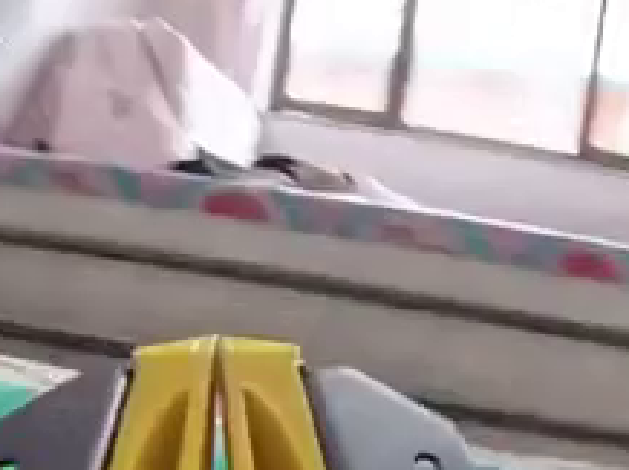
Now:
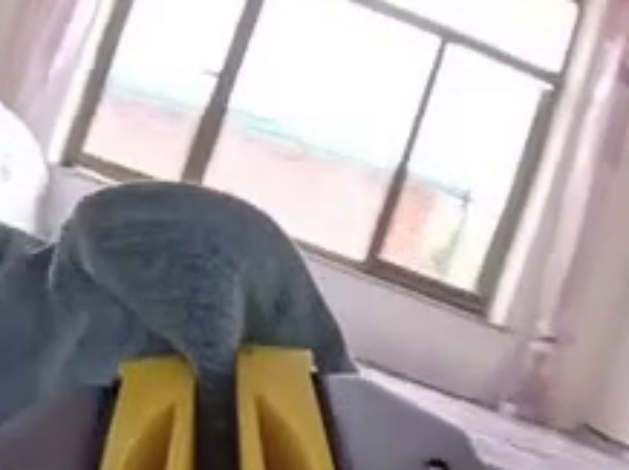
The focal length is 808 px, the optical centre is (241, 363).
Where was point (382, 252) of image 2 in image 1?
[593, 142]
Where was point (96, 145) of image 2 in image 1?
[297, 89]
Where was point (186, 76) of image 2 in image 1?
[372, 9]
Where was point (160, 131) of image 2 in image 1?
[356, 65]
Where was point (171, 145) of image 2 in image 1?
[370, 77]
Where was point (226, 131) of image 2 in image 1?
[418, 55]
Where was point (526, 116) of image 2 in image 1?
out of view
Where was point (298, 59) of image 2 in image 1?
out of view
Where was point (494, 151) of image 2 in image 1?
out of view
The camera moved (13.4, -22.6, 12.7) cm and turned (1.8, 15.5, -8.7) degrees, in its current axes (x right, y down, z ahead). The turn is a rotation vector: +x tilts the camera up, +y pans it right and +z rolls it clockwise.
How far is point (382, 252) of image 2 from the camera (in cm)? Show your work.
Same point in image 1: (593, 142)
Lens distortion: too large to triangulate
Depth by eye ≈ 396.3 cm
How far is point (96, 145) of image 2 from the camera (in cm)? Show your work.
Same point in image 1: (297, 89)
Lens distortion: too large to triangulate
Depth by eye ≈ 382.4 cm
